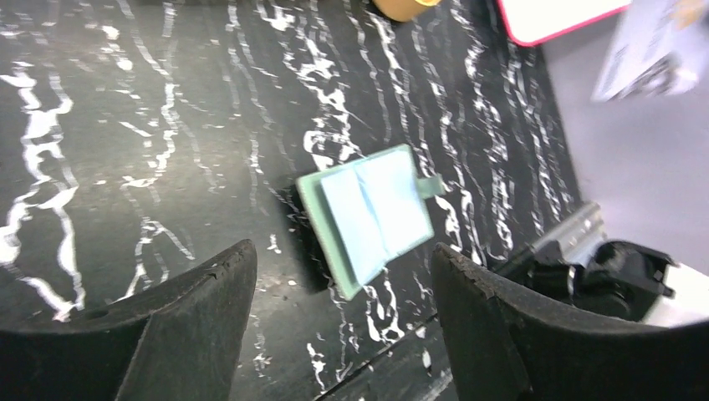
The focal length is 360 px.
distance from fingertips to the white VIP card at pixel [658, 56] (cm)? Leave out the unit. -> 18.9
